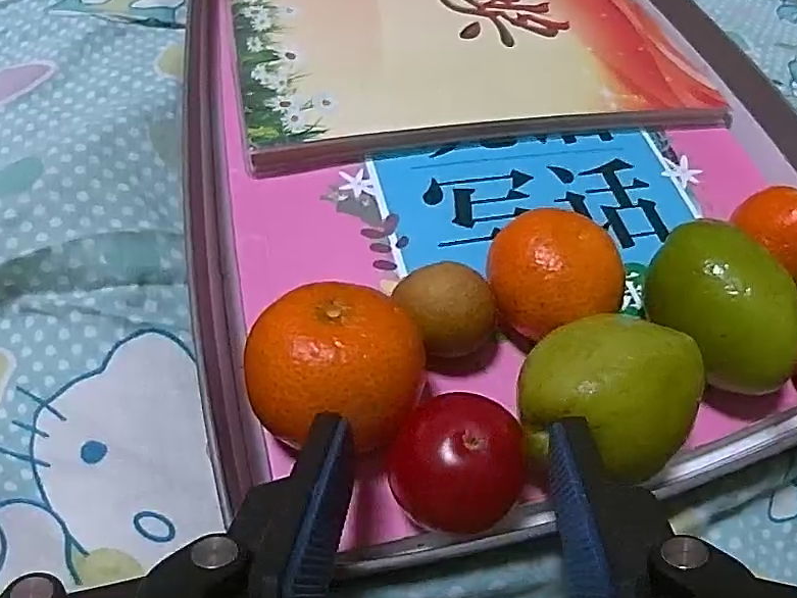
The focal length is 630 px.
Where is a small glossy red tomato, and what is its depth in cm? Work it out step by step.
Position in the image: (457, 463)
Edge pixels: (385, 463), (527, 463)
Size in the image = 527 − 385 = 142 px
Physical size ≈ 2.9 cm
Distance from the camera = focal length × physical size / size in the image = 630 × 2.9 / 142 = 12.9 cm
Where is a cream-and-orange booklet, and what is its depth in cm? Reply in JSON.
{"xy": [470, 53], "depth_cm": 24.1}
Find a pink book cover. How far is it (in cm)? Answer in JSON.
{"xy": [307, 227], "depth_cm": 18.8}
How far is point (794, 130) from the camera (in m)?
0.230
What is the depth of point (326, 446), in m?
0.108
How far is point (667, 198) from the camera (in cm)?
22.4
